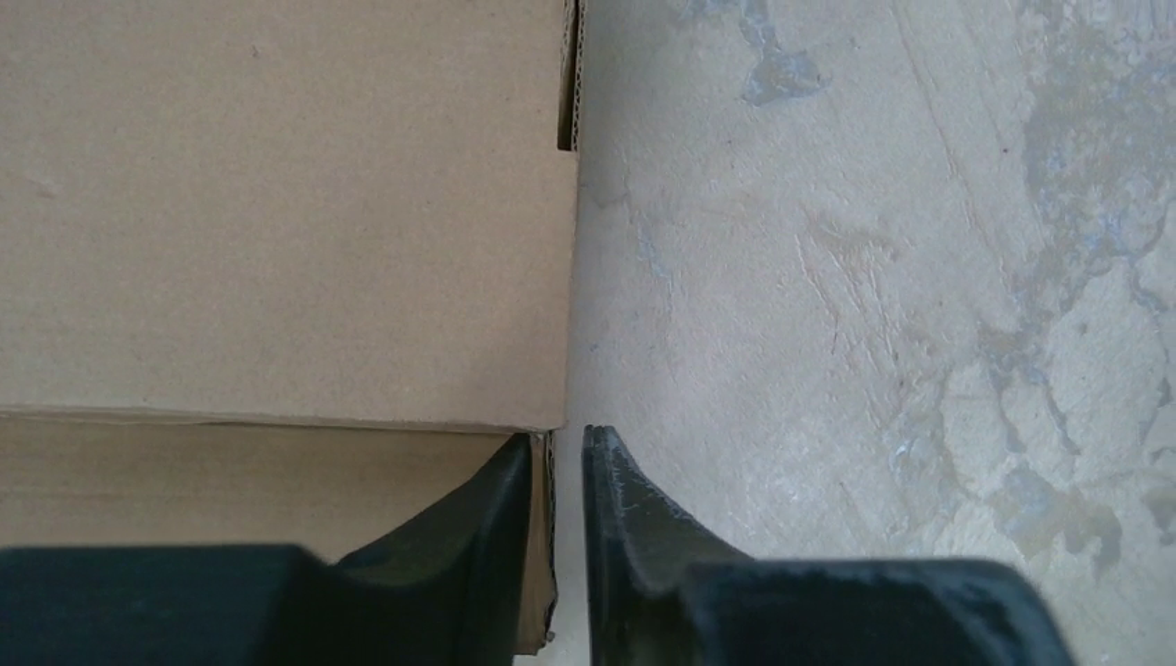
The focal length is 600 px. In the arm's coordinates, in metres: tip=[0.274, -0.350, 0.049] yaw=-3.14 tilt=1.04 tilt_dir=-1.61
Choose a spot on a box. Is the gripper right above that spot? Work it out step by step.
Box: pixel (278, 208)
Going straight down, the gripper lands at: (560, 440)
Error right in the image ≈ -0.064 m
Error up in the image ≈ 0.047 m
Image right, in the arm's axes = (cos(yaw), sin(yaw)) = (cos(-3.14), sin(-3.14)) = (-1.000, -0.002)
Image up, in the arm's axes = (-sin(yaw), cos(yaw)) = (0.002, -1.000)
Move = error right · image right + error up · image up = -0.064 · (-1.000, -0.002) + 0.047 · (0.002, -1.000) = (0.064, -0.047) m
Goal = tip + move = (0.274, -0.350) + (0.064, -0.047) = (0.338, -0.397) m
Length of the move = √(0.064² + (-0.047)²) = 0.079 m
Lined up (within 0.02 m)? 0.079 ≥ 0.02, so no
